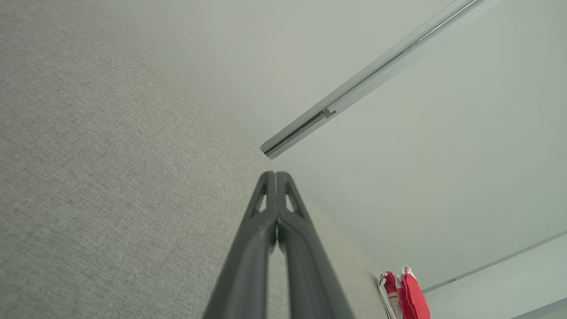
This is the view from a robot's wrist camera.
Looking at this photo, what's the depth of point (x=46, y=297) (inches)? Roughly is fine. roughly 5 in
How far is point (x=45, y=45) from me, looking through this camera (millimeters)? roughly 217 mm
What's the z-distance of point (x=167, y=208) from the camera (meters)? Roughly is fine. roughly 0.22 m
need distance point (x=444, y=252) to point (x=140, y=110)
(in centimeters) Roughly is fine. roughly 129 cm
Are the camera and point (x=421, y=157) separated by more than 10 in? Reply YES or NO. YES
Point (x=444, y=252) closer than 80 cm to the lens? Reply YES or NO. NO
